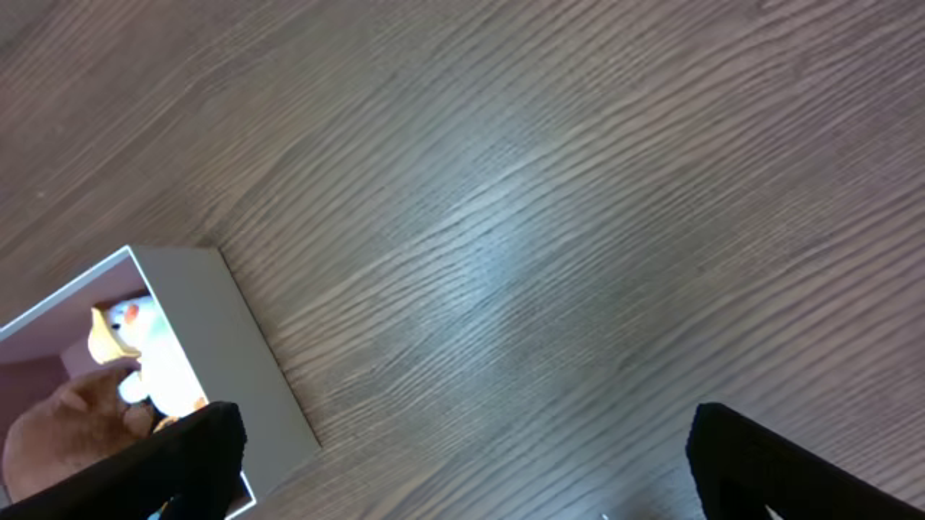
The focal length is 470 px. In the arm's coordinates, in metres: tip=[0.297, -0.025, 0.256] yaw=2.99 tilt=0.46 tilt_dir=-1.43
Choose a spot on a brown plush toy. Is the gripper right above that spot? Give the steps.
Brown plush toy: at (81, 425)
Going straight down, the gripper lands at: (509, 307)
Offset right in the picture ≈ -0.311 m
Offset up in the picture ≈ -0.086 m
Picture right, in the arm's axes = (cos(yaw), sin(yaw)) = (cos(2.99), sin(2.99)) = (-0.989, 0.151)
Picture up, in the arm's axes = (-sin(yaw), cos(yaw)) = (-0.151, -0.989)
Move = offset right × picture right + offset up × picture up = -0.311 × (-0.989, 0.151) + (-0.086) × (-0.151, -0.989) = (0.321, 0.038) m
Target = tip + move = (0.297, -0.025) + (0.321, 0.038) = (0.618, 0.013) m
Distance to move = √(0.321² + 0.038²) = 0.323 m
Lined up (within 0.02 m)? 0.323 ≥ 0.02, so no
